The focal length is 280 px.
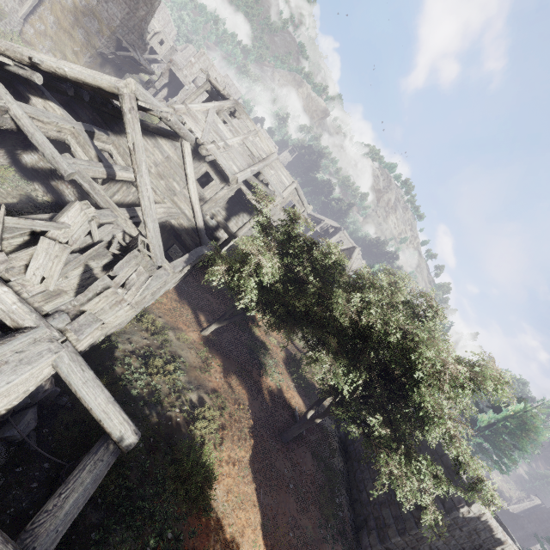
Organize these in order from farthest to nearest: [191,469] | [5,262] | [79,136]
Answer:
[79,136], [191,469], [5,262]

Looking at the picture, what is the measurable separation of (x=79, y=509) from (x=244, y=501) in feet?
17.5

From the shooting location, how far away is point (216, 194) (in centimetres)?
1664

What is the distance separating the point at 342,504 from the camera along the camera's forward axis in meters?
12.0

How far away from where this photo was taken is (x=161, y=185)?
13.2 m

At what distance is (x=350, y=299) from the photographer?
31.2 feet

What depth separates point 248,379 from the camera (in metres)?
13.2

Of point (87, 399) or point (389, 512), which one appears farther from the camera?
point (389, 512)

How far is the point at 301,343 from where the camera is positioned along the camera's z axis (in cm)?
2333

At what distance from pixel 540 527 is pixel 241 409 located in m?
42.5

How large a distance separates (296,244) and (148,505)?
8981mm

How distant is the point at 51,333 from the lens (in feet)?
16.5

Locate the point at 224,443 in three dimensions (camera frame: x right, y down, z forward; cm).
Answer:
(-171, 570, 933)

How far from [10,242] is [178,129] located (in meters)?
7.89

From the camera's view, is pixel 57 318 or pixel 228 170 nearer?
pixel 57 318

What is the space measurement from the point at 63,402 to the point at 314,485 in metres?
9.78

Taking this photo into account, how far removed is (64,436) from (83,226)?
205 inches

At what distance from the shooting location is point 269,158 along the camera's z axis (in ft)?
62.5

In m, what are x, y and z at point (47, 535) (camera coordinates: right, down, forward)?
(-3.44, 3.95, 4.16)

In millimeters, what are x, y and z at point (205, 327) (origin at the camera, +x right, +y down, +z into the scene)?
(-3445, 2632, 13695)

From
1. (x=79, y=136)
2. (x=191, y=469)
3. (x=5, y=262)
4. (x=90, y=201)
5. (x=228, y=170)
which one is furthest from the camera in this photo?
(x=228, y=170)

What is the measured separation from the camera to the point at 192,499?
7.37 m

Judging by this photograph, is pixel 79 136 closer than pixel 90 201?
Yes
